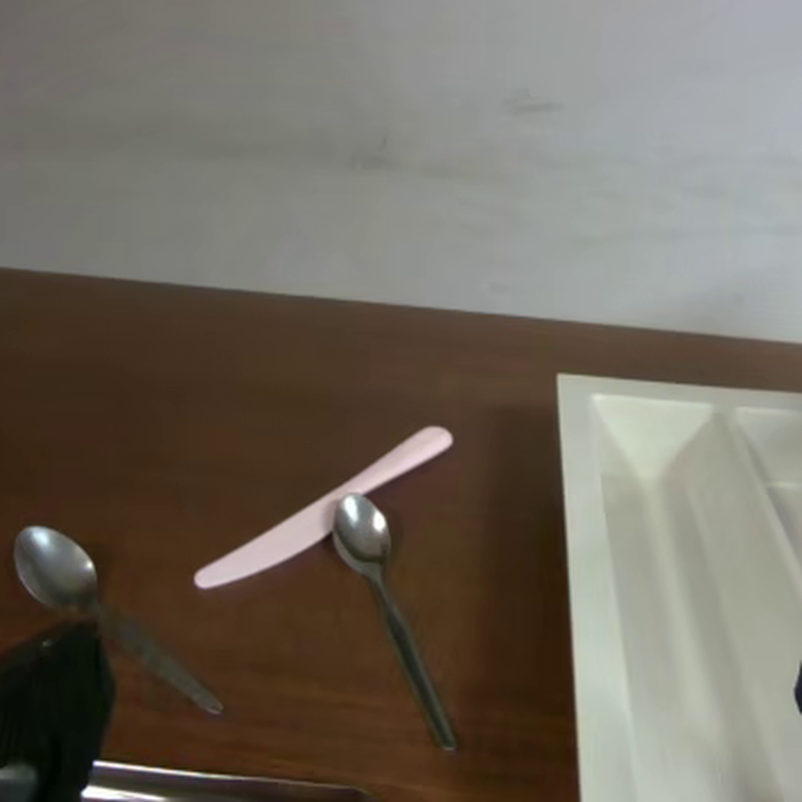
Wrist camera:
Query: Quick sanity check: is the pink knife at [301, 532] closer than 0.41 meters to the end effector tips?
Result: yep
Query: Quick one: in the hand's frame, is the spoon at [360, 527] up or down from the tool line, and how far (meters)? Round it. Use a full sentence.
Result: The gripper's vertical error to the spoon at [360, 527], expressed in its own frame, is 0.14 meters down.
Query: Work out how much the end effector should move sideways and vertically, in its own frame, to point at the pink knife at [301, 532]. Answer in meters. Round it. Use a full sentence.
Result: To line the gripper up with the pink knife at [301, 532] in its own frame, it should move 0.08 meters left and 0.15 meters down.
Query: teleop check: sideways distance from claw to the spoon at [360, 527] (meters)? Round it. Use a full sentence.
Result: The sideways correction needed to align the end effector with the spoon at [360, 527] is 0.05 meters left.
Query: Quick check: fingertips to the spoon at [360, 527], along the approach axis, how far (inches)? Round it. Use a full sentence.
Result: Counting only the direction the gripper points, the spoon at [360, 527] is ahead of the jaw tips by 8 inches.
